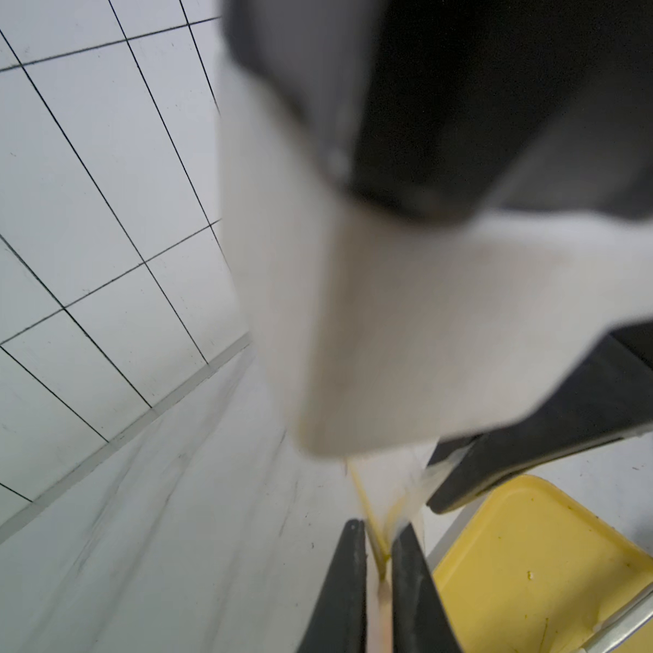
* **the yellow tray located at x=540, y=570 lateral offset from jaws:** 12.3 centimetres right.
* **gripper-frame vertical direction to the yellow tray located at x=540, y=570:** Down.
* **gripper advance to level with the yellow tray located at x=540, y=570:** 10.1 centimetres.
